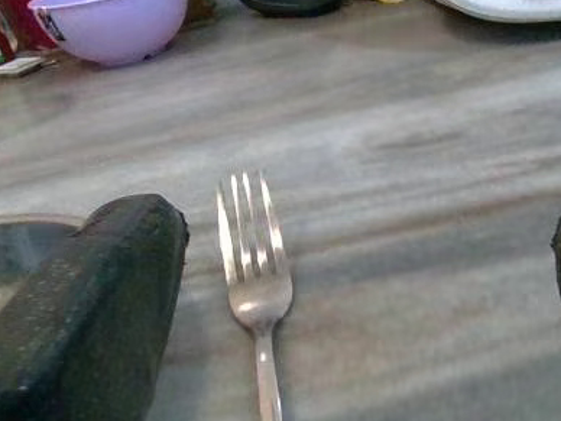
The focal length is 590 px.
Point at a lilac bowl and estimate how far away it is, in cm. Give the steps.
Location: (114, 20)
Opposite edges: (48, 34), (186, 6)
Apparent size = √((186 - 48)² + (34 - 6)²) = 141 px
Actual size ≈ 11.8 cm
Distance = focal length · actual size / apparent size = 590 · 11.8 / 141 = 49.4 cm
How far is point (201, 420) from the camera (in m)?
0.161
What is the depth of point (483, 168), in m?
0.258
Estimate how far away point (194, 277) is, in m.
0.219
